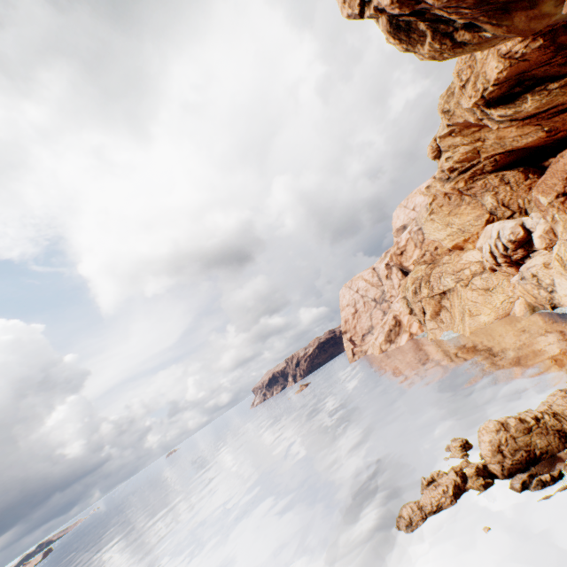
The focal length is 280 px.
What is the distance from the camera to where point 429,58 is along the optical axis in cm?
1758

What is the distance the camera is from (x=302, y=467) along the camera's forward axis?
4231 centimetres

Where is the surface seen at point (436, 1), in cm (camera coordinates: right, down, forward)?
(636, -1175, 1180)

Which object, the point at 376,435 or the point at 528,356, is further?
the point at 376,435

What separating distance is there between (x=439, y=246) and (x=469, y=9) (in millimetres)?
66965

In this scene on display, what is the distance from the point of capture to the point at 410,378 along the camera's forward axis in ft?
160

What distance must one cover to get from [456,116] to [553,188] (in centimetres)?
1537

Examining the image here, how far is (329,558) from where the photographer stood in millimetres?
21938

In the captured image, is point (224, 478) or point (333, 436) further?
point (224, 478)

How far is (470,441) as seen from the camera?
2422 cm

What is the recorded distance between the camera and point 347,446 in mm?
39000

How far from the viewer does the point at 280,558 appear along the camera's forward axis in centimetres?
2564

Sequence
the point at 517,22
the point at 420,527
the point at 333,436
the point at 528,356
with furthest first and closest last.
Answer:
the point at 333,436, the point at 528,356, the point at 420,527, the point at 517,22

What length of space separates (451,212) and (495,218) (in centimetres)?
933

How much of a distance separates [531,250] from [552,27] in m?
36.8

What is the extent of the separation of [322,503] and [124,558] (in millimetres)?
54085

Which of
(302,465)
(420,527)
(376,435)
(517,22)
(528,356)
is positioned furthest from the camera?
(302,465)

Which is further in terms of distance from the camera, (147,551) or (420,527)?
(147,551)

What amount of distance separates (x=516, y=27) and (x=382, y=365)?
224 feet

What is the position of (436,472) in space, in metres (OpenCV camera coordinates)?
(11.82, 14.63, 21.92)

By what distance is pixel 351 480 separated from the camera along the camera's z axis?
99.6 feet

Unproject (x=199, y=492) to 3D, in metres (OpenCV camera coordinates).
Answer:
(-20.04, 49.95, 67.88)

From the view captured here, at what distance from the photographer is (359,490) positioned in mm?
27734
